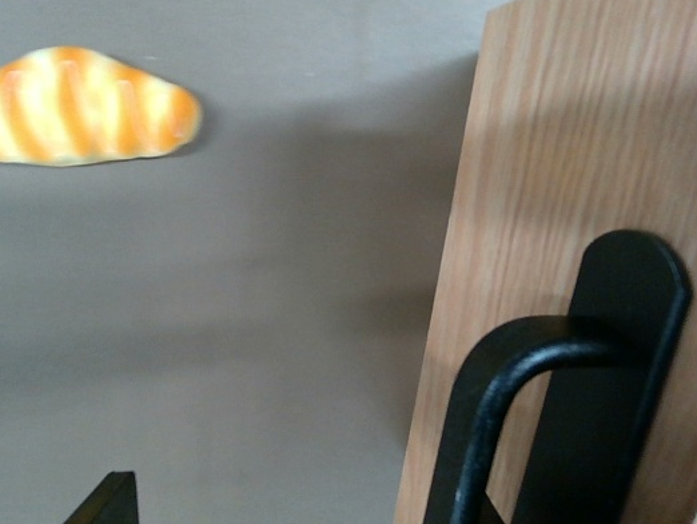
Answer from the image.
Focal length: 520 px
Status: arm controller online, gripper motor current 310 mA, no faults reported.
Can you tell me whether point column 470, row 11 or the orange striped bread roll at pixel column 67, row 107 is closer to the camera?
The orange striped bread roll at pixel column 67, row 107.
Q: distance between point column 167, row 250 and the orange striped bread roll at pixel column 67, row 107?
Approx. 106 mm.
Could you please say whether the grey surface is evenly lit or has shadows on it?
It has soft shadows on it.
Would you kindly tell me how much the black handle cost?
Sorry, the photo can't show its price.
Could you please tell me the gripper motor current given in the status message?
310 mA
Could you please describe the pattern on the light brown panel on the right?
It has a streaky wood-grain pattern running along it.
